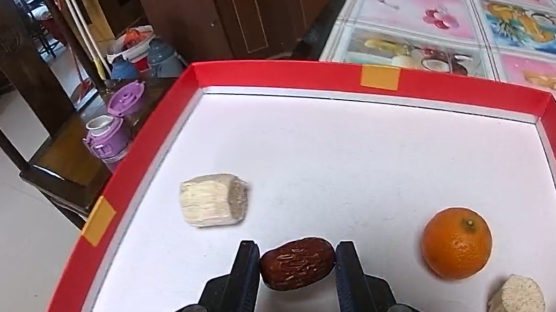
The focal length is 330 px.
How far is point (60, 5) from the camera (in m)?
1.405
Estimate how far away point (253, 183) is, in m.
0.185
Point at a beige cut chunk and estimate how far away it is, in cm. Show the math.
Position in the image: (212, 200)
Edge pixels: (212, 174), (216, 225)
Span in pixels = sqrt((216 - 212)^2 + (225 - 174)^2) = 51 px
Physical span: about 2.5 cm
Depth = focal length * physical span / span in pixels = 330 * 2.5 / 51 = 16.2 cm
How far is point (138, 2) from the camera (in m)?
1.694
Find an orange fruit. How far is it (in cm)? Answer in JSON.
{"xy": [456, 236], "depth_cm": 12.2}
